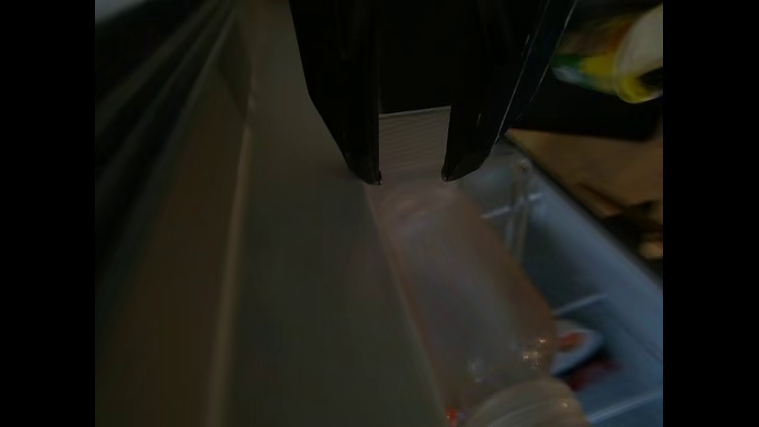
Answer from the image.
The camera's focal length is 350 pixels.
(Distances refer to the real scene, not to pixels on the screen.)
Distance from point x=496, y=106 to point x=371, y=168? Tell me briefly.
About 3.2 cm.
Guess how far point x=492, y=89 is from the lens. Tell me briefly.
The camera is 6.9 cm from point x=492, y=89.
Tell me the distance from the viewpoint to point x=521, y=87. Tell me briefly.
Around 6.9 cm.
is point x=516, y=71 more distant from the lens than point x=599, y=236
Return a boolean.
false
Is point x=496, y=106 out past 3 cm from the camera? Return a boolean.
true
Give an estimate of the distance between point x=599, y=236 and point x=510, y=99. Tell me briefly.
I'd say 71.1 cm.
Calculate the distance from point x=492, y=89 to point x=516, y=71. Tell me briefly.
Best guess: 0.5 cm.
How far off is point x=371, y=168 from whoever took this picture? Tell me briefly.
Around 8.8 cm.
